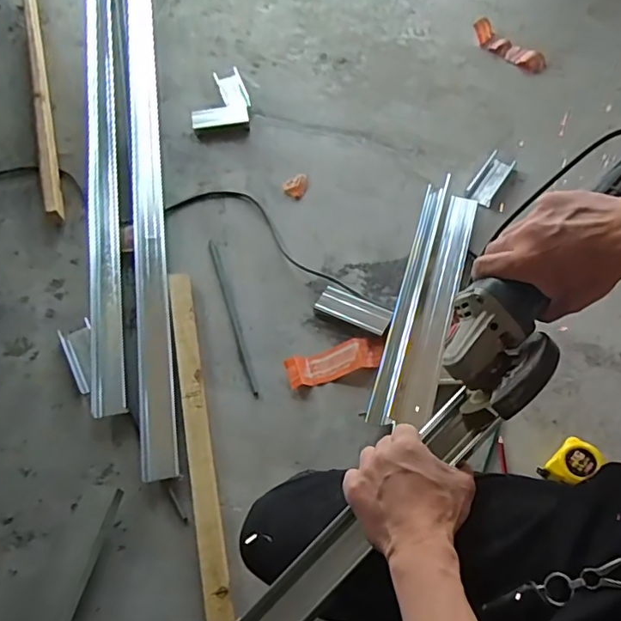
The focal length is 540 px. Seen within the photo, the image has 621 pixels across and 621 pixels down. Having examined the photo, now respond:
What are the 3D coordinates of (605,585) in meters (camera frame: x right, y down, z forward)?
(0.223, 0.207, 0.358)

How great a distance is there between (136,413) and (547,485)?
574mm

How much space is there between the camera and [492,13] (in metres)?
1.295

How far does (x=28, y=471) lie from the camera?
77.2 cm

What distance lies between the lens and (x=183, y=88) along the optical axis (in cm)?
118.7

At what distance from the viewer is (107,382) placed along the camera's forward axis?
829mm

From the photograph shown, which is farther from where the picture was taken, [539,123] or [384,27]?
[384,27]

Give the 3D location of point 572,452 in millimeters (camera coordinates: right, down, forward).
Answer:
(359, 194, 681)

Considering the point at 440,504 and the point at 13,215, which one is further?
the point at 13,215

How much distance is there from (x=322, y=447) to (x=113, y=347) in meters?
0.364

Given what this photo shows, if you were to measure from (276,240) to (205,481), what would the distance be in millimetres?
439

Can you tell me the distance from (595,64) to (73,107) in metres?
1.054

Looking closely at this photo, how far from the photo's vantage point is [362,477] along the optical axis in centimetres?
47.1

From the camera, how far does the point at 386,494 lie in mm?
451

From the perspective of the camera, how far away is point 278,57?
1.237m

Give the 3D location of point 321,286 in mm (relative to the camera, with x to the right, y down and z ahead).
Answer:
(23, -33, 904)

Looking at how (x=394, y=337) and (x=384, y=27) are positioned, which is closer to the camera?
(x=394, y=337)

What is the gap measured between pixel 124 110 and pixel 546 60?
2.798 feet

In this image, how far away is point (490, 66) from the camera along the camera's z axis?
1192mm

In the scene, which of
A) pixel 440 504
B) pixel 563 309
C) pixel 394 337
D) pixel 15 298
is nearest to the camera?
pixel 440 504

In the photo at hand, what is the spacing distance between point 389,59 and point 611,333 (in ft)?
2.443

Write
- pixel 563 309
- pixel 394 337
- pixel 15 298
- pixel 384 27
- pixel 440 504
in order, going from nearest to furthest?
pixel 440 504
pixel 563 309
pixel 394 337
pixel 15 298
pixel 384 27

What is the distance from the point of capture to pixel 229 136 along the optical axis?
111.2 cm
